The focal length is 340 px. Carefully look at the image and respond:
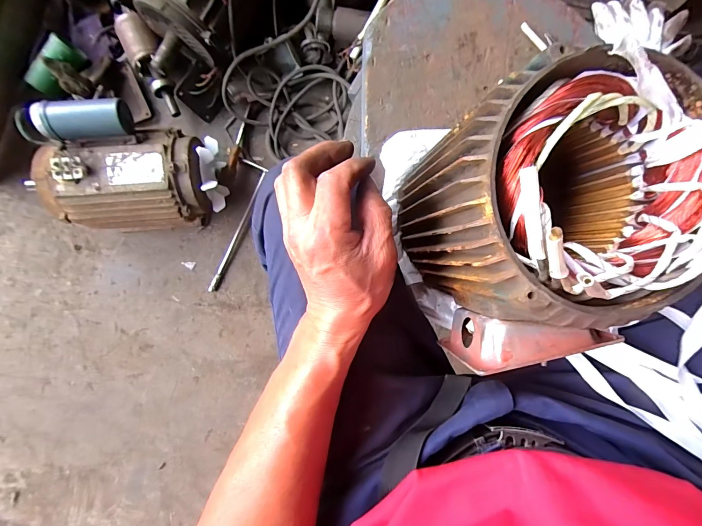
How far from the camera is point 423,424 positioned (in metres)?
0.344

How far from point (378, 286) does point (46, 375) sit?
834mm

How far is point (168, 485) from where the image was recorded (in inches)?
29.43

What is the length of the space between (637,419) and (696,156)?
0.825 feet

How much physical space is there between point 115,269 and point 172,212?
24.6 cm

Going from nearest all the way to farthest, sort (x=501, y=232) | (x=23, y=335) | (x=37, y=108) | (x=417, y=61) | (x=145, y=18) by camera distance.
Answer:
(x=501, y=232), (x=417, y=61), (x=37, y=108), (x=145, y=18), (x=23, y=335)

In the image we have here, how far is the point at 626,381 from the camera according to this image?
340mm

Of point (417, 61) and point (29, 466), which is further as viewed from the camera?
point (29, 466)

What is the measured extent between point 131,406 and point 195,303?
10.67 inches

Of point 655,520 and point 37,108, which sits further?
point 37,108

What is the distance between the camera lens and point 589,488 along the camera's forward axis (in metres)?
0.244

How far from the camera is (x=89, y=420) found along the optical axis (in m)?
0.746

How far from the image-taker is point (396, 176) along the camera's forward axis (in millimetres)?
387

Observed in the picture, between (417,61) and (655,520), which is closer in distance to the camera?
(655,520)

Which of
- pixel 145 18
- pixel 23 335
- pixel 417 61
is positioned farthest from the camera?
pixel 23 335

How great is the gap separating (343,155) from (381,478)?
0.922 ft

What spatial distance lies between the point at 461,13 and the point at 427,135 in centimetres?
15.4

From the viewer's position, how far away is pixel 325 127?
74.4 centimetres

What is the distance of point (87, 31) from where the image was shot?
2.097ft

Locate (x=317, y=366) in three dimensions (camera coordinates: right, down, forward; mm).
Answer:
(-25, 77, 251)

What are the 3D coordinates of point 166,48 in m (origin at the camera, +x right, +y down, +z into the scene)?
(-0.324, -0.376, 0.593)

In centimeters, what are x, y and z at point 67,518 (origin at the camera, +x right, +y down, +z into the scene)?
(-63.2, 57.0, 75.3)

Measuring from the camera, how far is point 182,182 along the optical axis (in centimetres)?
57.4
